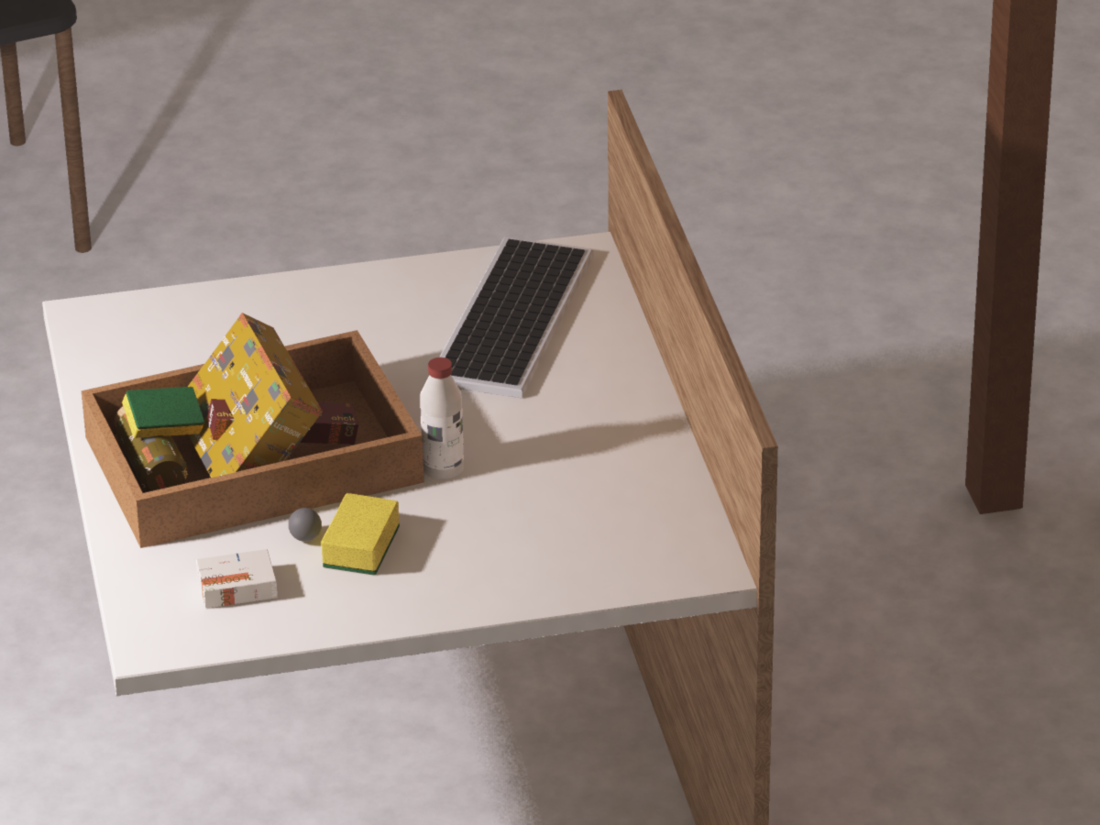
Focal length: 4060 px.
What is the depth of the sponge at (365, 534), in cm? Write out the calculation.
Real span ≈ 8.4 cm
Edge pixels: (327, 529), (393, 539)
Span in pixels = √((393 − 327)² + (539 − 529)²) = 67 px
Distance from the camera = focal length × real span / span in pixels = 4060 × 8.4 / 67 = 509.0 cm
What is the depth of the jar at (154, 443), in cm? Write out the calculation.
Real span ≈ 6.1 cm
Edge pixels: (129, 457), (171, 435)
Span in pixels = √((171 − 129)² + (457 − 435)²) = 47 px
Distance from the camera = focal length × real span / span in pixels = 4060 × 6.1 / 47 = 526.9 cm
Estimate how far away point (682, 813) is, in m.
5.683
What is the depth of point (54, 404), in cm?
651.9
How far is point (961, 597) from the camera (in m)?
6.078
